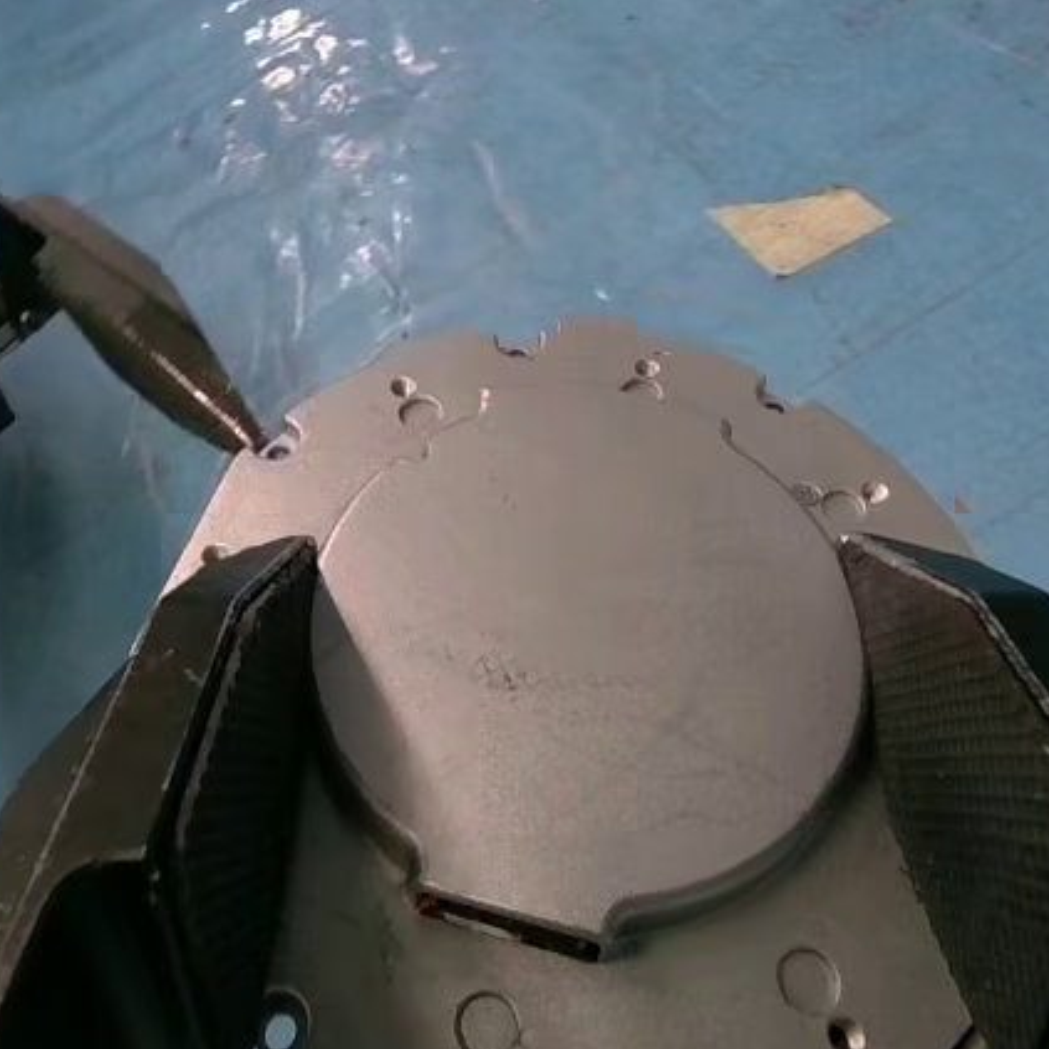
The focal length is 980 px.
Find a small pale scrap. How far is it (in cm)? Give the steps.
Location: (794, 231)
Edge pixels: (740, 243), (889, 217)
Span in pixels = sqrt((889 - 740)**2 + (243 - 217)**2) = 151 px
Physical span ~ 2.9 cm
Depth = focal length * physical span / span in pixels = 980 * 2.9 / 151 = 18.8 cm
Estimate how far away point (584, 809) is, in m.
0.081
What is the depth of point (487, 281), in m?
0.228
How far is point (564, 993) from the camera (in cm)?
7.6
